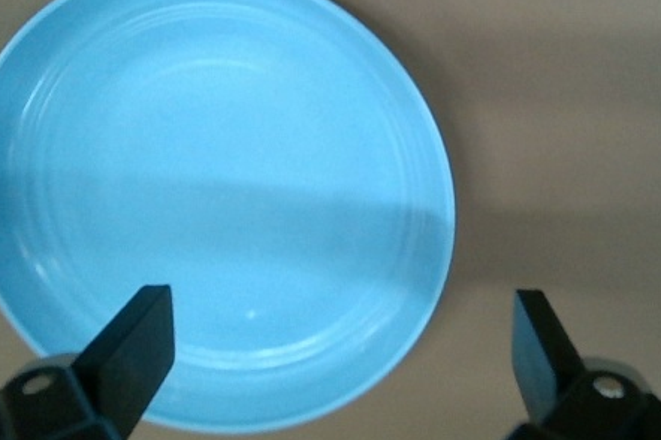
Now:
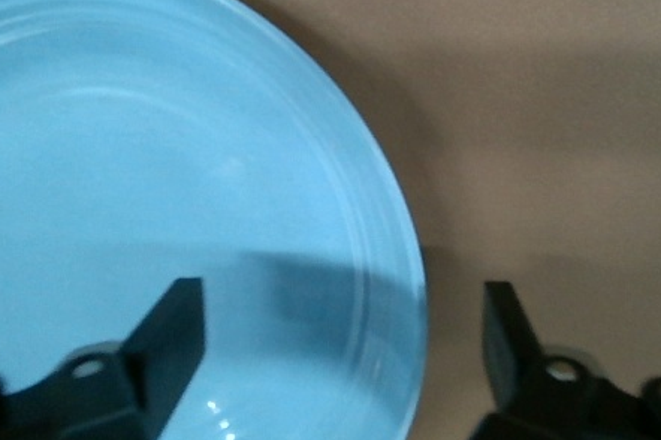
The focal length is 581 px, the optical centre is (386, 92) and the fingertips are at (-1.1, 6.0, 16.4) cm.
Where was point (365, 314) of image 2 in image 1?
[406, 232]
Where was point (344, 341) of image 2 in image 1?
[389, 256]
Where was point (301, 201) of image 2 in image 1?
[364, 146]
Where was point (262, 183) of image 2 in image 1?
[335, 132]
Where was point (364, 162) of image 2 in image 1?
[414, 116]
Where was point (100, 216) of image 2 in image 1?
[213, 158]
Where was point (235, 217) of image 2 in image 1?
[314, 159]
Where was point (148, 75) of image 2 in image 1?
[252, 50]
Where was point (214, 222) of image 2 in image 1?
[298, 163]
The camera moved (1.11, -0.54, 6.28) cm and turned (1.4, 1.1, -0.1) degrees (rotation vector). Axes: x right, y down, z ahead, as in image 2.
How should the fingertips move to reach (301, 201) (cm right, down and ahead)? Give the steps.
Match in image 1: (364, 146)
Lens distortion: small
Without the rotation = (364, 146) rotated by (-1.4, -1.1, 0.1) degrees = (353, 160)
Shift in x = 353 − 301 = 52 px
Pixels from centre = 353 − 386 = -33 px
Depth = (focal length × move right − pixels from centre × move ahead) / shift = (581 × 1.11 − (-33) × 6.28) / 52 = (644.91 − (-207.24)) / 52 = 852.15 / 52 = 16.4 cm
Right of the camera = (x − centre x) × depth / focal length = (301 − 386) × 16.4 / 581 = -2.4 cm
Down from the camera = (y − centre y) × depth / focal length = (201 − 92) × 16.4 / 581 = 3.1 cm
From the fingertips = (right, down, depth) − fingertips = (-2.4, 3.1, 16.4) − (-1.1, 6.0, 16.4) = (-1.3, -2.9, 0.0) cm
Between the fingers? no
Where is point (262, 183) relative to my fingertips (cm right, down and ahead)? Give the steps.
Match in image 1: (335, 132)
Lens distortion: small
Without the rotation = (335, 132) rotated by (-1.4, -1.1, 0.1) degrees = (324, 146)
Shift in x = 324 − 262 = 62 px
Pixels from centre = 324 − 386 = -62 px
Depth = (focal length × move right − pixels from centre × move ahead) / shift = (581 × 1.11 − (-62) × 6.28) / 62 = (644.91 − (-389.36)) / 62 = 1034.27 / 62 = 16.7 cm
Right of the camera = (x − centre x) × depth / focal length = (262 − 386) × 16.7 / 581 = -3.6 cm
Down from the camera = (y − centre y) × depth / focal length = (183 − 92) × 16.7 / 581 = 2.6 cm
From the fingertips = (right, down, depth) − fingertips = (-3.6, 2.6, 16.7) − (-1.1, 6.0, 16.4) = (-2.5, -3.4, 0.3) cm
Between the fingers? no
